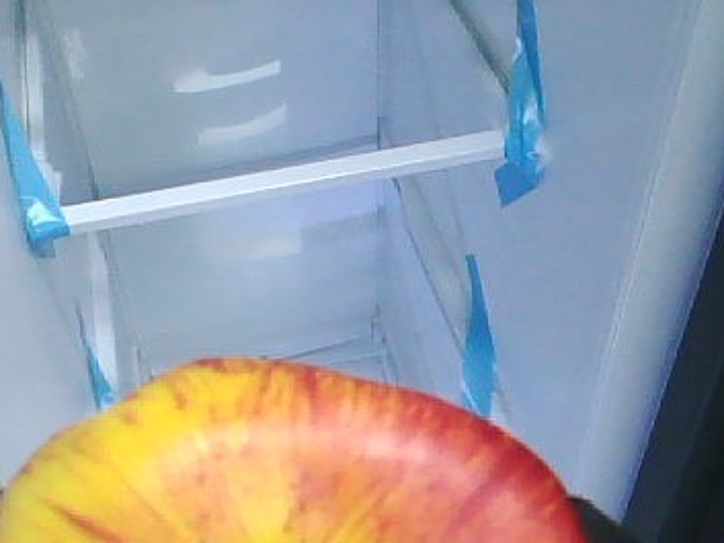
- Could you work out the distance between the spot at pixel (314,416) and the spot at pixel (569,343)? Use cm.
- 55.0 centimetres.
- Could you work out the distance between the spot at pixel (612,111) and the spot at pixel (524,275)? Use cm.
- 17.9 centimetres.
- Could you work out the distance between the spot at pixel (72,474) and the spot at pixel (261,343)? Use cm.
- 105.0 centimetres.
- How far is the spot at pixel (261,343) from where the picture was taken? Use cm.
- 113.5 centimetres.
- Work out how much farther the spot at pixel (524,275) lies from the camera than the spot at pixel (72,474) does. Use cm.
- 59.3 centimetres.
